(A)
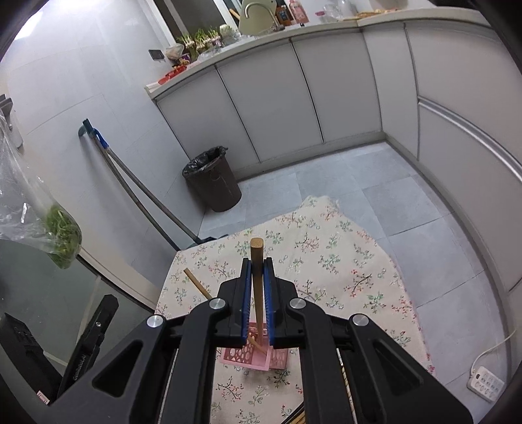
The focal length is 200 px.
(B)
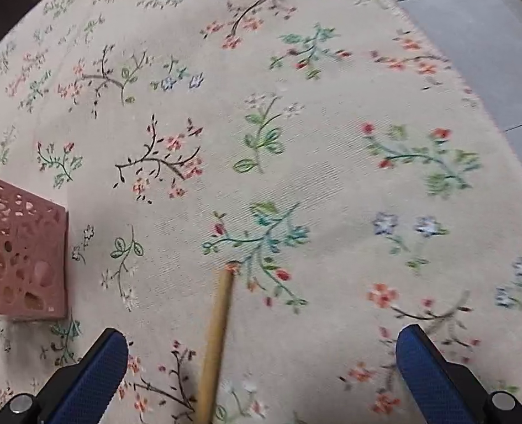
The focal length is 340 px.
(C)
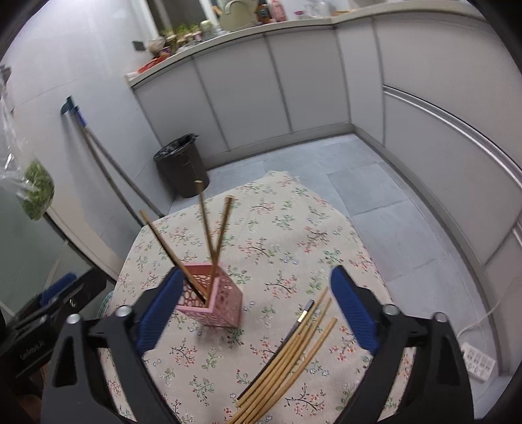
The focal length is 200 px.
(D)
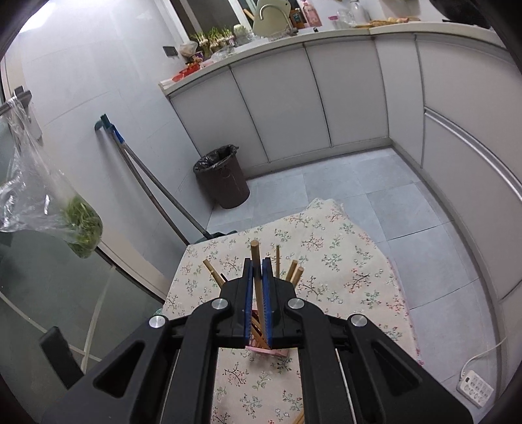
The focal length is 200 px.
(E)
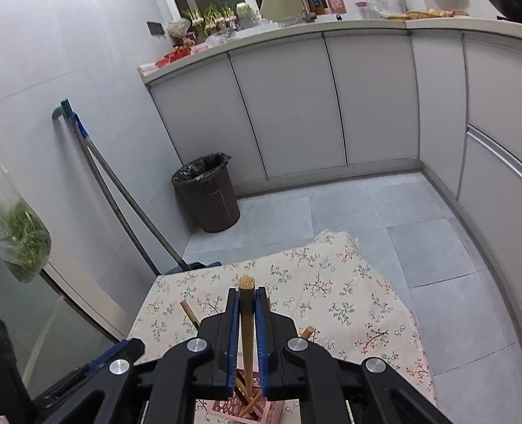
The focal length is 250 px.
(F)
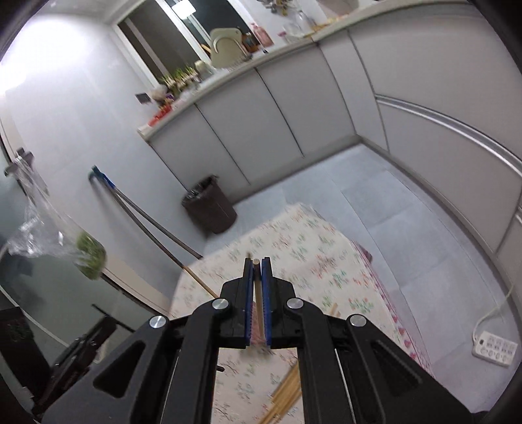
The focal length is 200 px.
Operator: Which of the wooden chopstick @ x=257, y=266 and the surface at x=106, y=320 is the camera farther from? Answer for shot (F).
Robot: the surface at x=106, y=320
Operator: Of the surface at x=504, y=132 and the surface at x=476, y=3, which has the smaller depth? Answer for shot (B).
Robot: the surface at x=504, y=132
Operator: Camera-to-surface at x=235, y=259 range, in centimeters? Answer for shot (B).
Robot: approx. 14.9 centimeters
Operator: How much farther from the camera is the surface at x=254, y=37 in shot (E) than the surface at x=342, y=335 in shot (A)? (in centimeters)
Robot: 78.6 centimeters
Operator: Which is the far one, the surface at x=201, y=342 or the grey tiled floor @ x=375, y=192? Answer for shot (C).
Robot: the grey tiled floor @ x=375, y=192
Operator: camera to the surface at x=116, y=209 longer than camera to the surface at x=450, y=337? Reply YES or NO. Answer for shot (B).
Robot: YES
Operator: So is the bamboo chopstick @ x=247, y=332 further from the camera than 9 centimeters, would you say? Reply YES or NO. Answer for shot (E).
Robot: YES
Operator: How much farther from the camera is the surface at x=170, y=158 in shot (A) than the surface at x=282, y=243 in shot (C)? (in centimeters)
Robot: 62.4 centimeters
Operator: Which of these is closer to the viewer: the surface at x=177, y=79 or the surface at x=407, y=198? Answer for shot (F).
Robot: the surface at x=407, y=198
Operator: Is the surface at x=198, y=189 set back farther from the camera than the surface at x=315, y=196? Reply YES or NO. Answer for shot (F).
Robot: YES
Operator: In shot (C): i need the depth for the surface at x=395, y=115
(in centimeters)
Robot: approx. 63.3 centimeters
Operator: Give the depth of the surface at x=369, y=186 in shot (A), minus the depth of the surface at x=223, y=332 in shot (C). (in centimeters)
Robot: 56.9 centimeters
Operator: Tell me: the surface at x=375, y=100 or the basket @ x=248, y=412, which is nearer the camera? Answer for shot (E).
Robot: the basket @ x=248, y=412
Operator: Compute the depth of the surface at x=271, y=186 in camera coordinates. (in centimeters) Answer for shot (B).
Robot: approx. 15.5 centimeters
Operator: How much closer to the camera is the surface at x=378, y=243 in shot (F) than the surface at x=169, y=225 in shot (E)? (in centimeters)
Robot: 37.3 centimeters
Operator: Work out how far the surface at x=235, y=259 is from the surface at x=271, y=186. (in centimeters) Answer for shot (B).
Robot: approx. 3.7 centimeters
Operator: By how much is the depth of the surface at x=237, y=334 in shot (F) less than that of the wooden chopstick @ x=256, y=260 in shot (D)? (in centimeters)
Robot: 5.0 centimeters
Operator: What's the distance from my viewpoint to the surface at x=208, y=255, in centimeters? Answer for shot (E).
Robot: approx. 106.4 centimeters
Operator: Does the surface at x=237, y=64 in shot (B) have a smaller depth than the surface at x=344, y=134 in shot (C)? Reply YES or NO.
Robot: YES
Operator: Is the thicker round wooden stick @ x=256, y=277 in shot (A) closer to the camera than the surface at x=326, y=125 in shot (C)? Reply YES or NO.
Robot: YES
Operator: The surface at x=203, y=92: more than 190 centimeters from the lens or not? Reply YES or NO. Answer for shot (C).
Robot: NO
